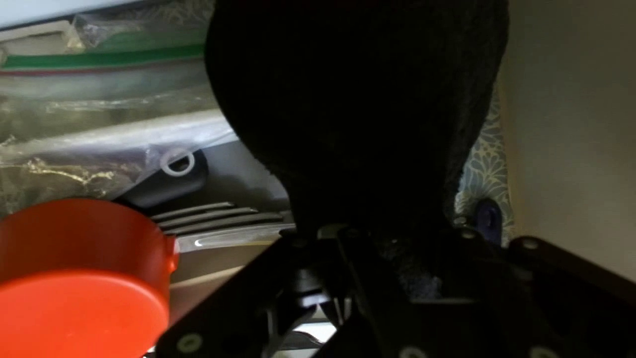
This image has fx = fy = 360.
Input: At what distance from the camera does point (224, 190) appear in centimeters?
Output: 21.2 centimeters
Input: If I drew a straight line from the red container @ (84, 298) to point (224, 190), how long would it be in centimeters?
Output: 8.4 centimeters
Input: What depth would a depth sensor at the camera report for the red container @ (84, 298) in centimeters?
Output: 15.7 centimeters
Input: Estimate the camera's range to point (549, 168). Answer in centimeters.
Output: 21.8 centimeters
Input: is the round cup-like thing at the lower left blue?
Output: no, it's red-orange
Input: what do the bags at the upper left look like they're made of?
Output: clear plastic
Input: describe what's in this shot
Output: A dark gripper and a large black object block much of the view over what looks like a drawer holding clear plastic bags, a fork-like metal utensil and a round cup-like item.
